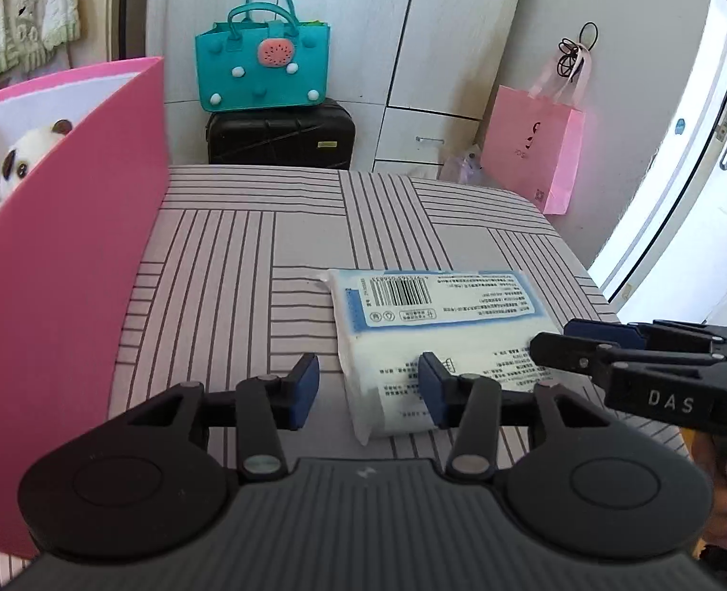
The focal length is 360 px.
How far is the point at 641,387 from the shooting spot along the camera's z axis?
98mm

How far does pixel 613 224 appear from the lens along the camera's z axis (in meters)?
0.583

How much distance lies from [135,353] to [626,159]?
795 mm

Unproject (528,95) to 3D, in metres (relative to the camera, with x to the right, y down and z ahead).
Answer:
(0.408, -0.488, 0.703)

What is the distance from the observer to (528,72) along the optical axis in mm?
779

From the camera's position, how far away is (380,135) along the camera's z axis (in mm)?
996

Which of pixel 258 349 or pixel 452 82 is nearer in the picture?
pixel 258 349

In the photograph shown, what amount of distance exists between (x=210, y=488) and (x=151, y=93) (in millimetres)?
229

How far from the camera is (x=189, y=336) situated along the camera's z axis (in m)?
0.166

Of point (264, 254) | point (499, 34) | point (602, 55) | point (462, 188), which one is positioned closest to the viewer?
point (264, 254)

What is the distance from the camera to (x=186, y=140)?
833 millimetres

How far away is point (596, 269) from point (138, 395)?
0.817 meters

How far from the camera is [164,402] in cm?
7.9

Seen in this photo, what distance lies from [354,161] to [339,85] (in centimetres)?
25.4

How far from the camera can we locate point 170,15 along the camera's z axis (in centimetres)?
56.2

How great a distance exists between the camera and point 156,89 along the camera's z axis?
17.8 cm

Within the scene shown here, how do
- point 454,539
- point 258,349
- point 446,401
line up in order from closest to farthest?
point 454,539 → point 446,401 → point 258,349

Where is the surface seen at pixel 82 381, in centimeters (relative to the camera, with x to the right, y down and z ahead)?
(-11.3, 3.6, 10.7)

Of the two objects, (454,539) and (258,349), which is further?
(258,349)

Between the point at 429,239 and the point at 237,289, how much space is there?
14.4 cm

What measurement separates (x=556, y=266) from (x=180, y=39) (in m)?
0.935

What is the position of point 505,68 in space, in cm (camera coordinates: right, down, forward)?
(44.1, -69.6, 86.9)

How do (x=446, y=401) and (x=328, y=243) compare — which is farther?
(x=328, y=243)
